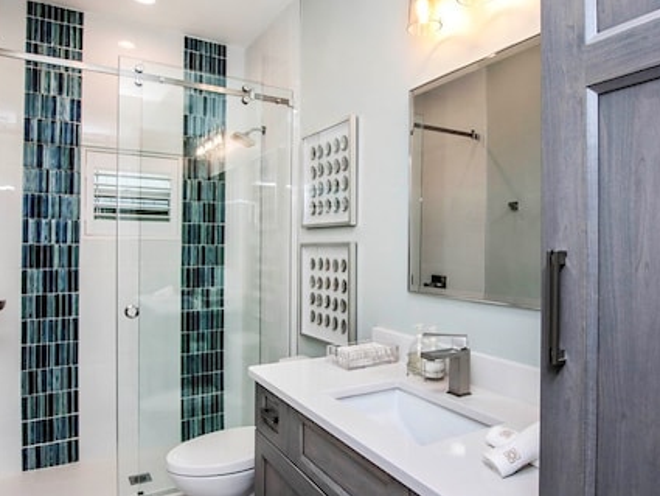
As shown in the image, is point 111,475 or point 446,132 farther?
point 111,475

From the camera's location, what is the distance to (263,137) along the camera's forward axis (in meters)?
2.70

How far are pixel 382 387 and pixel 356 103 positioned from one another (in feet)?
4.02

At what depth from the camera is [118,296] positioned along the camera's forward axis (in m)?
2.88

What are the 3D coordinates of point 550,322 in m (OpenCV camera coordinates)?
(0.30, 0.10, 0.64)

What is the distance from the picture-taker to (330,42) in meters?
2.30

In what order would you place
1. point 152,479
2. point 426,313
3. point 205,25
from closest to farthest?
point 426,313 < point 152,479 < point 205,25

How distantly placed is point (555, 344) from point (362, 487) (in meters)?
0.61

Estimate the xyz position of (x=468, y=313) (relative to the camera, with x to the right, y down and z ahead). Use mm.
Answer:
(445, 210, 1516)

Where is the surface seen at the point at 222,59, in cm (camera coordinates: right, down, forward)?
(-72, -126, 325)

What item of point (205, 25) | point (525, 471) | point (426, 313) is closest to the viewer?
point (525, 471)

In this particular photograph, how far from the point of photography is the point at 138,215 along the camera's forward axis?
2.58 m

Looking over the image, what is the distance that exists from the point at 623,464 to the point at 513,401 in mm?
769

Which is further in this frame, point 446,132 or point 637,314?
point 446,132

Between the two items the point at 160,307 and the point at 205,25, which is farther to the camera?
the point at 205,25

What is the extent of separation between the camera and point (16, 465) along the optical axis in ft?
8.73

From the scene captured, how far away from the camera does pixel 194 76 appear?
8.33 ft

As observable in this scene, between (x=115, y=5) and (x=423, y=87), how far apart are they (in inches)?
79.9

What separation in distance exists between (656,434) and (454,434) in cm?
82

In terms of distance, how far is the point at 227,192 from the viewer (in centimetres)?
265

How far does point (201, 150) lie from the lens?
2540mm

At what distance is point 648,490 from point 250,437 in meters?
1.87

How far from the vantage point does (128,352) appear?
2.76 m
